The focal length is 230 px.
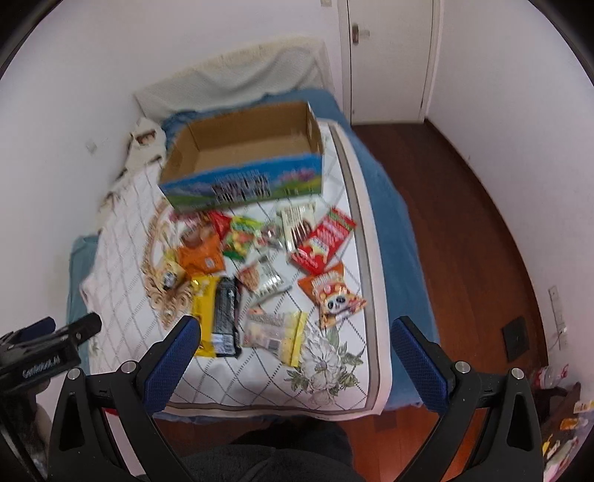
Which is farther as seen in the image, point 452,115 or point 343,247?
point 452,115

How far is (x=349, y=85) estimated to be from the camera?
1.42m

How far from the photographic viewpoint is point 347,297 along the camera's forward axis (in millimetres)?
366

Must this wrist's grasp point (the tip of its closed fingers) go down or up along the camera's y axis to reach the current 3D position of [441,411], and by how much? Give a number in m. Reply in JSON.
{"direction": "down", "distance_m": 0.024}

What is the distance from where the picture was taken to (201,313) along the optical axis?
39.7 cm

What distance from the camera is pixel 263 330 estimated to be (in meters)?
0.35

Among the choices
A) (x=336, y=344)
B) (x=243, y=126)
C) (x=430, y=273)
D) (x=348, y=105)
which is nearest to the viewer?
(x=336, y=344)

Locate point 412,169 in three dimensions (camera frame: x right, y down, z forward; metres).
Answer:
(0.888, -0.630, 1.547)

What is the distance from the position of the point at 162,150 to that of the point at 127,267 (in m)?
1.07

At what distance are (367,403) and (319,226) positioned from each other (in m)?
0.36

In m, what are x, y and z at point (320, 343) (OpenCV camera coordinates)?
(0.039, 0.159, 0.368)

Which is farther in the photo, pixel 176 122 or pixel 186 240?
pixel 176 122

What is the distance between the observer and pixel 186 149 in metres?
0.51

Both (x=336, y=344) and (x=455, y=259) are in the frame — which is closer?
(x=336, y=344)

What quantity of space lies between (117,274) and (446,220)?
174.5cm

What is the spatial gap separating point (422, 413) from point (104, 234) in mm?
1560

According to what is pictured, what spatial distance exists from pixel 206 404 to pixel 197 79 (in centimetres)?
187.1

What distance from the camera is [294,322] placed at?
0.35 metres

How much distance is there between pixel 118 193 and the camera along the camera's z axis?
0.60m

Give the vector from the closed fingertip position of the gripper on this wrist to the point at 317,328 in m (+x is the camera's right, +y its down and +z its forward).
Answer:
(0.033, 0.099, 0.249)

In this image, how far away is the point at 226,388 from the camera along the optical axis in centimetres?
37.2

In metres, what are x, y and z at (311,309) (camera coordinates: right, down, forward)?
(0.024, 0.105, 0.394)

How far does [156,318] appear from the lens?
16.60 inches

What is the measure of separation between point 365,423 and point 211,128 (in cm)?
136.4

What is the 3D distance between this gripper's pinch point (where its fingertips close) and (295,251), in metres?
0.28

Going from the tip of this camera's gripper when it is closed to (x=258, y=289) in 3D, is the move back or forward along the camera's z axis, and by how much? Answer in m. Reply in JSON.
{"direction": "forward", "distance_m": 0.259}

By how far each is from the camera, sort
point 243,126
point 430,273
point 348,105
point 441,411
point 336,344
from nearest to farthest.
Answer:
point 441,411 → point 336,344 → point 243,126 → point 430,273 → point 348,105
